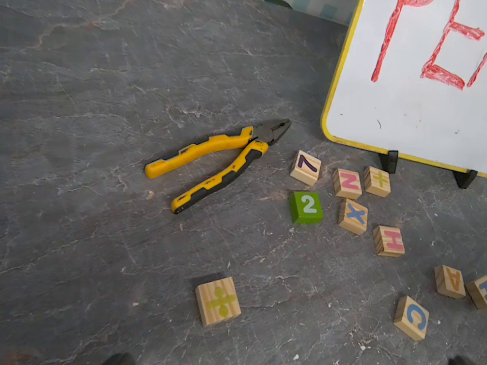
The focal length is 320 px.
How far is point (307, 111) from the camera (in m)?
0.441
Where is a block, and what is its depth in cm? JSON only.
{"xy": [217, 299], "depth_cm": 26.4}
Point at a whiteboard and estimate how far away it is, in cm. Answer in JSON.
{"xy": [453, 121], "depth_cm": 44.6}
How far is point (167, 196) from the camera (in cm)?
30.2
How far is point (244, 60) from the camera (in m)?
0.435
